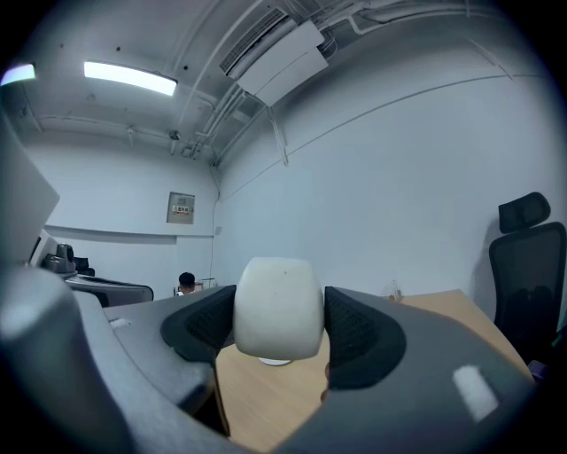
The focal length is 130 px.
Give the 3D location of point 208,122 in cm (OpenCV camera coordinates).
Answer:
(-100.4, -136.3, 141.2)

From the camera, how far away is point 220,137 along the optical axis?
1.818m

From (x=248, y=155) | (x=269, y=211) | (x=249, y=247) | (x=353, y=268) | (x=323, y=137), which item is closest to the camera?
(x=353, y=268)

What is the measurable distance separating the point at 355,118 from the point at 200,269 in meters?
2.594

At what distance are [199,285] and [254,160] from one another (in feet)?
5.999

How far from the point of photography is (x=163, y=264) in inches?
58.18

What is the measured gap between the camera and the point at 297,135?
1.212m

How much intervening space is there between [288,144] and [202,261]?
6.615 ft

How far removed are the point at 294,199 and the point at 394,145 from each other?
0.858 metres

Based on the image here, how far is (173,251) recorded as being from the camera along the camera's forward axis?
63.50 inches

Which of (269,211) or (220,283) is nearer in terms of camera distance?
(269,211)

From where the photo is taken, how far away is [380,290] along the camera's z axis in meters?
0.661

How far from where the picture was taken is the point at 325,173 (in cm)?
97.8

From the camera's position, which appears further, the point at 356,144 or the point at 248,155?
the point at 248,155

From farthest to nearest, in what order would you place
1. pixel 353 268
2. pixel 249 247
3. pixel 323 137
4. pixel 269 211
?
pixel 249 247, pixel 269 211, pixel 323 137, pixel 353 268

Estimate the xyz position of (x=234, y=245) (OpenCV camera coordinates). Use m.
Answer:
(-0.661, 0.283, 1.739)

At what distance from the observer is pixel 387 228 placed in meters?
0.682

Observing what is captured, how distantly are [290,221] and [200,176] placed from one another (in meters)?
1.864

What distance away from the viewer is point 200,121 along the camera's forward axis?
1460 mm

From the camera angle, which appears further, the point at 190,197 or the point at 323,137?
the point at 190,197

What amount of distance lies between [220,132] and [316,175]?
1.753 metres

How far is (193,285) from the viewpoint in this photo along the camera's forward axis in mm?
1169

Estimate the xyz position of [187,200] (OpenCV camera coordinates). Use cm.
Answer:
(-149.6, -36.4, 181.9)
